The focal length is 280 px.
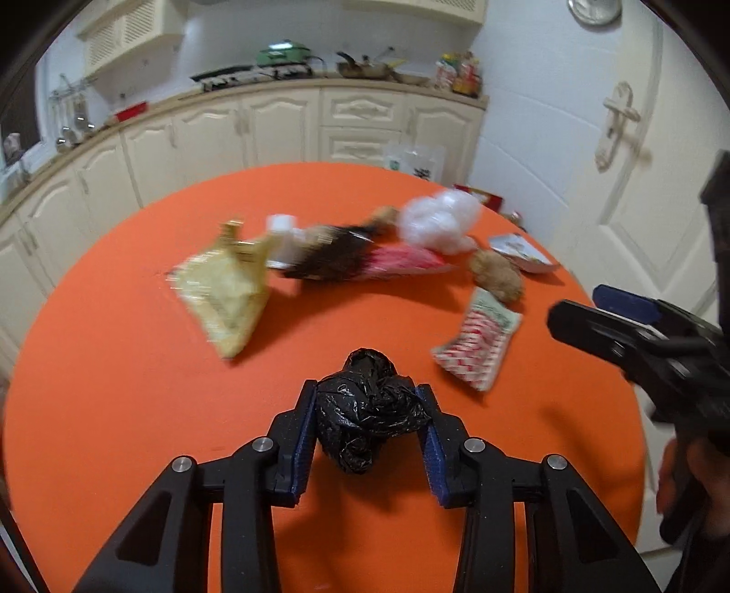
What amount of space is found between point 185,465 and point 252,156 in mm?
1529

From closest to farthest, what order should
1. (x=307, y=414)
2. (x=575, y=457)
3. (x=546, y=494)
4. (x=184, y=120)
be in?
(x=546, y=494) < (x=307, y=414) < (x=575, y=457) < (x=184, y=120)

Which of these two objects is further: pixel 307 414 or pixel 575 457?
pixel 575 457

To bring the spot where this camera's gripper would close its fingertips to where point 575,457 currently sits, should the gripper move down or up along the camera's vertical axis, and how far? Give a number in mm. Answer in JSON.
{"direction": "down", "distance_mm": 74}

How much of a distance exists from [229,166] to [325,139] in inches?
21.05

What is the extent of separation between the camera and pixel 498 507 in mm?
47

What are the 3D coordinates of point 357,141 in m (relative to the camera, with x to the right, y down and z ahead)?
(-0.021, -0.806, 1.247)

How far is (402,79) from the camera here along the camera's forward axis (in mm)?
1159

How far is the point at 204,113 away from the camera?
3.394 feet

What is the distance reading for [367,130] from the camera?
120.7cm

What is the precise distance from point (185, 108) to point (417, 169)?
1286mm

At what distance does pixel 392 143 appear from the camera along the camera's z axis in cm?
125.6

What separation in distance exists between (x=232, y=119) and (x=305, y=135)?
39.6 centimetres

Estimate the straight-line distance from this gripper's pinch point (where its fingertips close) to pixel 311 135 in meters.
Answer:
1.401

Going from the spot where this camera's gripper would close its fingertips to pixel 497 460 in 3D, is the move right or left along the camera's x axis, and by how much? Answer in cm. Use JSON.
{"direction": "right", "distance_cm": 3.7}

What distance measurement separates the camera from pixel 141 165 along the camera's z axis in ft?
3.598

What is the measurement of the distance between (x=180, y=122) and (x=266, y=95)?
0.493m

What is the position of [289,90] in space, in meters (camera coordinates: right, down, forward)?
(-0.339, -1.004, 1.028)

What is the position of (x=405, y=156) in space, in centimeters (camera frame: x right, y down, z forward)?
(21.9, -75.0, 130.2)

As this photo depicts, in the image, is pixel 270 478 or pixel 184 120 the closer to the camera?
pixel 270 478

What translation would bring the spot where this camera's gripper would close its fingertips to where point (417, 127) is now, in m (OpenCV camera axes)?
(0.271, -0.908, 1.062)

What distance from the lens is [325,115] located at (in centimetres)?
113.7

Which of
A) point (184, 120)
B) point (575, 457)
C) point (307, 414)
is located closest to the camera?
point (307, 414)

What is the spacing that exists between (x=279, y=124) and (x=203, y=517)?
148.4 cm

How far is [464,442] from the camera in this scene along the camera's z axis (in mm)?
73

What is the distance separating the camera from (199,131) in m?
1.092

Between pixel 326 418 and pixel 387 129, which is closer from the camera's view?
pixel 326 418
